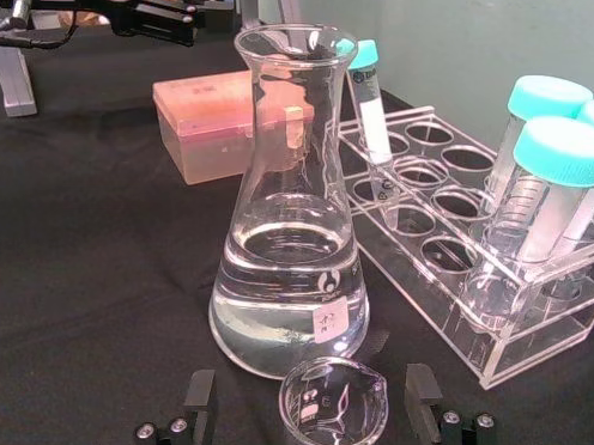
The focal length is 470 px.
**Question:** How much farther into the scene does the point at (219,369) lie than the point at (564,224) in m? Use a full sentence.
**Answer:** Relative to the camera, the point at (219,369) is deeper than the point at (564,224) by 0.040 m.

**Question:** what is distance of the point at (328,237) to the camera
I need it in m. Use a full sentence.
**Answer:** In camera coordinates, the point at (328,237) has a depth of 0.203 m.

**Question:** How far is the point at (503,299) to the point at (219,369) in m? Use a full sentence.
**Answer:** The point at (503,299) and the point at (219,369) sit about 0.138 m from each other.

**Question:** Next: the point at (545,426) or the point at (504,50), which is closer to the camera? Use a full sentence.
**Answer:** Between the point at (504,50) and the point at (545,426), the nearer to the camera turns out to be the point at (545,426).

**Question:** is the point at (511,188) closer than 0.3 m to the camera
**Answer:** Yes.

**Question:** How far away from the viewer does the point at (503,299) sit in m? Use a full sentence.
**Answer:** The z-distance from the camera to the point at (503,299) is 0.215 m.

